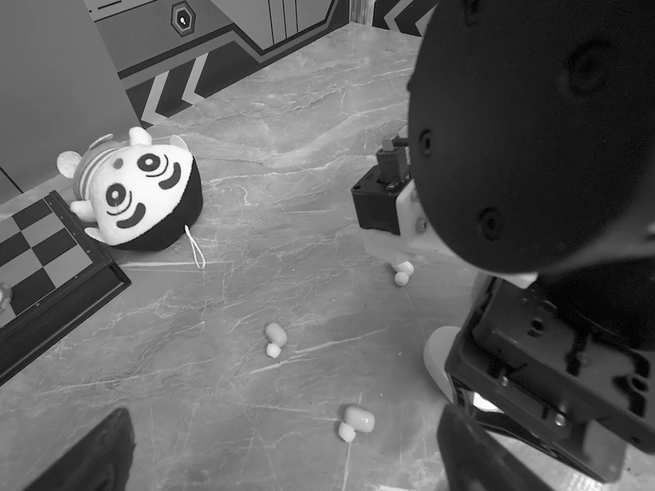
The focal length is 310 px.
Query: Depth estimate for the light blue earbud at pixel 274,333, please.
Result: 267 mm or so.
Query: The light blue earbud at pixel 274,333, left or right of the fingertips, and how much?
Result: Approximately 7 mm left.
